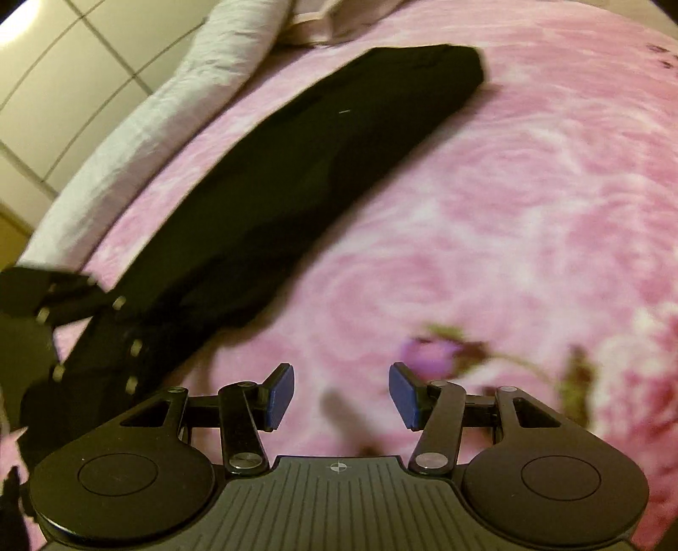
The camera's distance to the spot at (288, 34) is greater than its distance to the spot at (407, 403) by 16.5 inches.
The camera's distance to the spot at (117, 91) is greater than its distance to the spot at (376, 188) by 35.3 inches.
The camera's distance to the spot at (135, 224) is greater than its distance to the spot at (440, 435) by 15.5 inches.
The estimated depth of the spot at (404, 448) from the camera is 5.6 inches.
The vector from the spot at (135, 224) to the spot at (440, 435) has a length of 21.7 inches.
